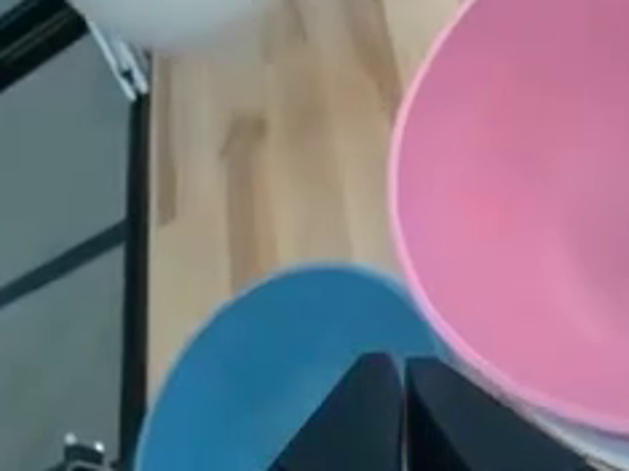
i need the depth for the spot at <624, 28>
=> 24.8 cm
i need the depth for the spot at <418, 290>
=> 20.5 cm
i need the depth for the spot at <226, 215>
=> 51.2 cm
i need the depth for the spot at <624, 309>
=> 25.1 cm
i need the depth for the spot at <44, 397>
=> 170.2 cm
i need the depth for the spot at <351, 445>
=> 7.8 cm
